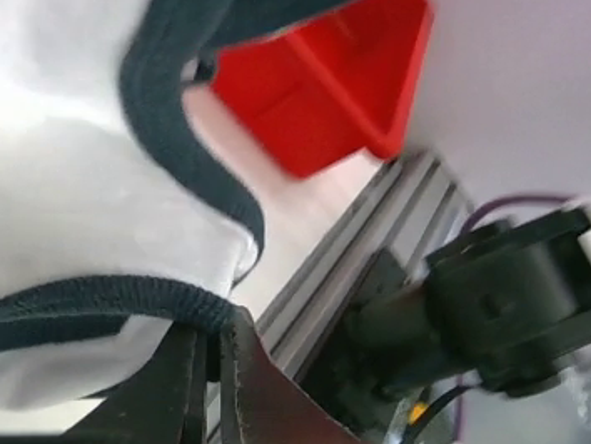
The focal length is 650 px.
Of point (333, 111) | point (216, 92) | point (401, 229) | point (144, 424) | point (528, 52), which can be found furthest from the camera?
point (528, 52)

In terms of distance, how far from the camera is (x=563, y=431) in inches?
24.99

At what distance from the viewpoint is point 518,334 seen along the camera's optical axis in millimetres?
342

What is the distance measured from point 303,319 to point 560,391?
1.222 feet

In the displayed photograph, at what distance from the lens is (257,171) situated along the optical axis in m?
0.446

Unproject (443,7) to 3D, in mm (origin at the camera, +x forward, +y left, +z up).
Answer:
(642, -137, 202)

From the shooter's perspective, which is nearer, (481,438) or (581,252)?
(581,252)

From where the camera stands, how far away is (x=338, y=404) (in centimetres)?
39.0

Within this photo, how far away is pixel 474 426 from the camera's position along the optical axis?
0.509 m

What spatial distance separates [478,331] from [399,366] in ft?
0.222

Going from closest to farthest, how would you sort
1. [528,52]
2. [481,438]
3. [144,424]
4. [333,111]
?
[144,424] → [333,111] → [481,438] → [528,52]

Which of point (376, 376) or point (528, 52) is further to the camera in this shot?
point (528, 52)

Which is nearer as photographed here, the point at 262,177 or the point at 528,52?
the point at 262,177

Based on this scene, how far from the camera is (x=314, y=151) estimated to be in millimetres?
440

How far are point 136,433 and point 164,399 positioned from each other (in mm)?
12

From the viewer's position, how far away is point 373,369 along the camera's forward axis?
0.417 m

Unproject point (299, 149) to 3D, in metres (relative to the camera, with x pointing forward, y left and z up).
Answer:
(0.445, -0.002, 0.049)

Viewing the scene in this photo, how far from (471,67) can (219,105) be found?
310 mm

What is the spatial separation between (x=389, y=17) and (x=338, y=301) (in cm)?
31.8

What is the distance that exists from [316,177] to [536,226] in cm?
19.1

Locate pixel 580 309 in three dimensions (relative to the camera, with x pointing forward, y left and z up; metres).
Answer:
(0.341, -0.140, -0.044)

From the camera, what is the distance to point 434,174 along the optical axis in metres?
0.682

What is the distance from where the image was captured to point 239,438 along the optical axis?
76 millimetres
